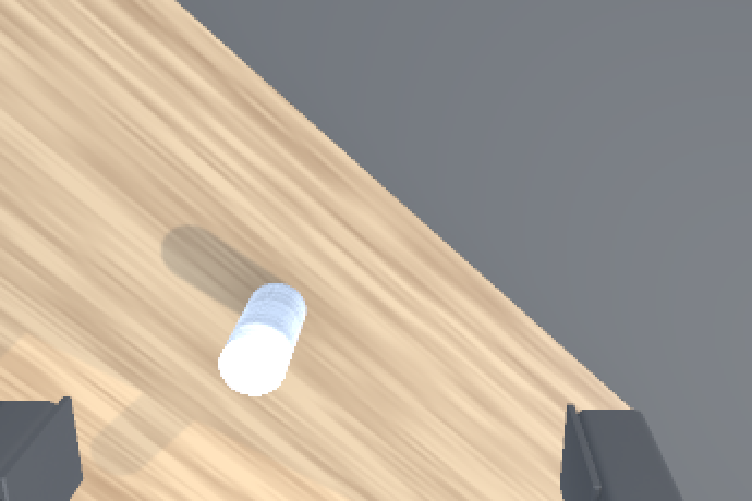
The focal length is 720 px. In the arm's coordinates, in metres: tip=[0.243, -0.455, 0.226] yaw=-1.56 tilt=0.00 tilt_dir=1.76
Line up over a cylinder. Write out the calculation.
Cylinder: at (262, 340)
Spot straight below the gripper: (377, 193)
Error right in the picture ≈ -0.036 m
Error up in the picture ≈ -0.039 m
Picture right, in the arm's axes = (cos(yaw), sin(yaw)) = (cos(-1.56), sin(-1.56)) = (0.011, -1.000)
Picture up, in the arm's axes = (-sin(yaw), cos(yaw)) = (1.000, 0.011)
Move = error right × picture right + error up × picture up = -0.036 × (0.011, -1.000) + (-0.039) × (1.000, 0.011) = (-0.039, 0.036) m
Target = tip + move = (0.243, -0.455) + (-0.039, 0.036) = (0.204, -0.419) m
Length of the move = √((-0.039)² + 0.036²) = 0.053 m
Lined up before the move (within 0.02 m)? 0.053 ≥ 0.02, so no
